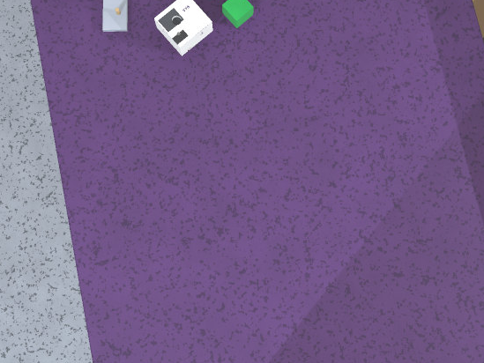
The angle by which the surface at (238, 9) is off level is 0 deg.
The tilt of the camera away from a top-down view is 8 deg.
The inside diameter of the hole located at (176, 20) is 0.6 inches.
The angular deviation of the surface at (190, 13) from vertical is 90 deg.
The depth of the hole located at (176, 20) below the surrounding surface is 0.2 inches.
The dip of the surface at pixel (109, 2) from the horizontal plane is 0 deg.
